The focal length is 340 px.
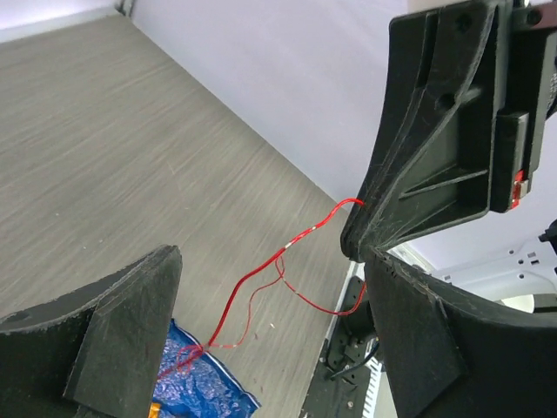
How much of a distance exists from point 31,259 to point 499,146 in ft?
1.56

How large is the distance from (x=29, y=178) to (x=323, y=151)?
22.02 inches

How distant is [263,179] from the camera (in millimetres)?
695

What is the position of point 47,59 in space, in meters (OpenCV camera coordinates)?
(-0.382, -0.249, 0.557)

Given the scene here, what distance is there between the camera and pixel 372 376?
23.42 inches

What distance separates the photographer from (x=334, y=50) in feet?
2.13

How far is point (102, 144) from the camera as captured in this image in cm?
53.3

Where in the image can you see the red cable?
(261,274)

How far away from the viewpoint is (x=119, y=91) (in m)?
0.60

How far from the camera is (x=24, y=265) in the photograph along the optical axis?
0.40 meters

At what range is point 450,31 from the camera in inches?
5.77

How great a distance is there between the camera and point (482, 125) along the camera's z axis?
16.1 cm

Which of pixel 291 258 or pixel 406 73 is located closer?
pixel 406 73

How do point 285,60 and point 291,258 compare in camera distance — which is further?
point 285,60

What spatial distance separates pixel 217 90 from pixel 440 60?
0.68m

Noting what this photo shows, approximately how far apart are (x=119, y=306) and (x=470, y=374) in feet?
0.27

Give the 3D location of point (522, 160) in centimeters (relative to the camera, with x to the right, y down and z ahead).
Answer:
(12.1, -2.5, 16.8)

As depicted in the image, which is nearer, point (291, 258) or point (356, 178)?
point (291, 258)
